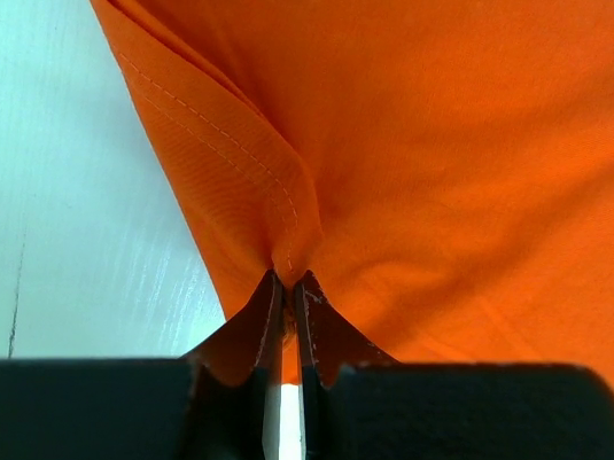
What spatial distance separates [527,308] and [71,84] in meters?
0.168

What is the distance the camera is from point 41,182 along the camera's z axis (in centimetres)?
15.0

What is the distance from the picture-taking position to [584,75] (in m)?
0.125

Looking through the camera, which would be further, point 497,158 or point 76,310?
point 76,310

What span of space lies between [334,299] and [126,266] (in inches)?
3.01

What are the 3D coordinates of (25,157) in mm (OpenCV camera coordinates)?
(-94, -24, 146)

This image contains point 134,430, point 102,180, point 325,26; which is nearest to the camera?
point 134,430

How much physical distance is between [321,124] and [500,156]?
5.5 cm

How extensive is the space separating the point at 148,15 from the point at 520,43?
0.335 ft

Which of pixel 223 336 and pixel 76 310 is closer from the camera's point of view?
pixel 223 336

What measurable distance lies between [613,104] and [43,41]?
167 millimetres

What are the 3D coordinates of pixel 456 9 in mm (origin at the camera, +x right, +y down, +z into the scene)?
(40, -59, 120)

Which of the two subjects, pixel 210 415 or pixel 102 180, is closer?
pixel 210 415

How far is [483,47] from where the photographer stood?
12.4 cm

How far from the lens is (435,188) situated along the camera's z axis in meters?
0.142

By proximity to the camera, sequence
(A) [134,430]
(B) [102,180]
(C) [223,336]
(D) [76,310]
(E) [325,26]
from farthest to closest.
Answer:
1. (D) [76,310]
2. (B) [102,180]
3. (E) [325,26]
4. (C) [223,336]
5. (A) [134,430]

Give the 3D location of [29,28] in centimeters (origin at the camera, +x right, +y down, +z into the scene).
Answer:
(-8.2, -6.0, 12.9)

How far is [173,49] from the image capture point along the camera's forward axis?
12.6 centimetres

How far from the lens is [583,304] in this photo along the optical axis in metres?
0.158

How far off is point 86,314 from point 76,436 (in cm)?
16.0

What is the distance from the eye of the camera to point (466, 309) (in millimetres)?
160

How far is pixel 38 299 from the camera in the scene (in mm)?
171

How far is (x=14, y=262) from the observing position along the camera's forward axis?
0.538ft
